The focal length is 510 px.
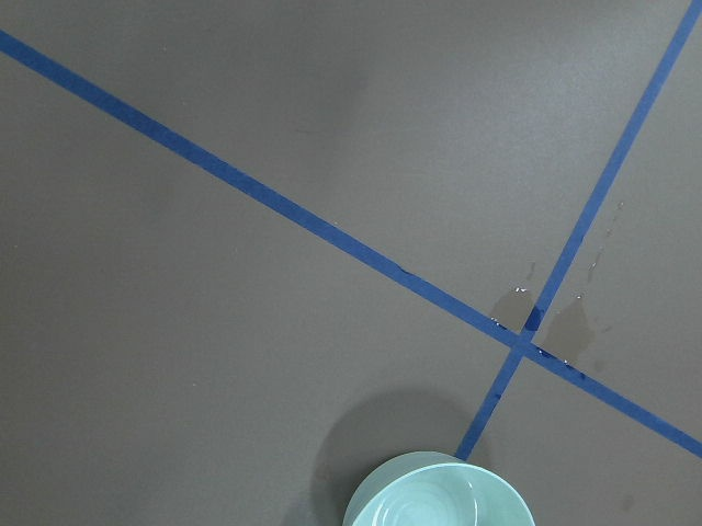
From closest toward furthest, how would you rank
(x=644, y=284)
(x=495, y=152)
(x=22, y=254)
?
(x=22, y=254) < (x=495, y=152) < (x=644, y=284)

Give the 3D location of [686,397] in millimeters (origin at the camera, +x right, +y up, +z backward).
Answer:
(240, -95, -364)

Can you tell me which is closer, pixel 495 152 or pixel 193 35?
pixel 193 35

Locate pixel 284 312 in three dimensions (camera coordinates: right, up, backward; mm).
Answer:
(-40, -29, -307)

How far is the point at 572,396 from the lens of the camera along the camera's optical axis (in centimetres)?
34.7

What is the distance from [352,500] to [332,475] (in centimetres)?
2.0

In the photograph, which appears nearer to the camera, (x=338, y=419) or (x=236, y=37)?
(x=236, y=37)

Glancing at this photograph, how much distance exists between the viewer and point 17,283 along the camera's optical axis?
27.9cm

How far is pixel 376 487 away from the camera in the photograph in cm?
28.9

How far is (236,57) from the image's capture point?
0.293 m

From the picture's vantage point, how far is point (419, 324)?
0.323 meters

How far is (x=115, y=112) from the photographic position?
28.3cm

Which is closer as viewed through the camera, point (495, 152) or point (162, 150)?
point (162, 150)

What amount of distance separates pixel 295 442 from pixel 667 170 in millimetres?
309

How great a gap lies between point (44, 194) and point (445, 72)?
244 mm

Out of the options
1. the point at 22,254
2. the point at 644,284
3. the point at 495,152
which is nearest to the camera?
the point at 22,254

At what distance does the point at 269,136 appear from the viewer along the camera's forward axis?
0.299m

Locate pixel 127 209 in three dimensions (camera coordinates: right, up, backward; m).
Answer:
(-0.126, 0.031, -0.287)

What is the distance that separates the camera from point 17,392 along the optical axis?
0.283m

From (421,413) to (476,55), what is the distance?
0.230m

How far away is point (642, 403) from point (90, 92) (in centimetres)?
40.6

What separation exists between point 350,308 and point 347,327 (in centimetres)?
1.2

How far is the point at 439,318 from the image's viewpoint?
1.069 ft
